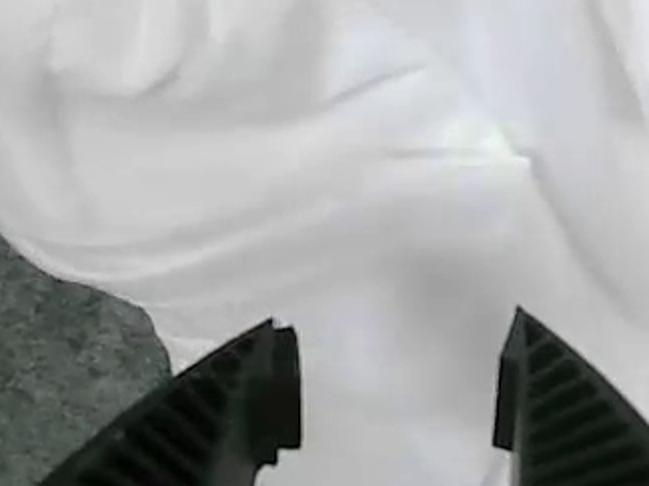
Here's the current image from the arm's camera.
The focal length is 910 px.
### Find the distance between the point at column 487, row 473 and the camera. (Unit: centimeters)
18.9 centimeters

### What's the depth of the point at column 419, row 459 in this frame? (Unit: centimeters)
18.9 centimeters

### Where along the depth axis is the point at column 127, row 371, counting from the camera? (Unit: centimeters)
18.5 centimeters

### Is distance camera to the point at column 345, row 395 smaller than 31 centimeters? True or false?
True

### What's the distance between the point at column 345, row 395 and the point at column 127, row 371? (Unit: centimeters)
4.5 centimeters

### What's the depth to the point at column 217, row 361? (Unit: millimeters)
125 millimeters

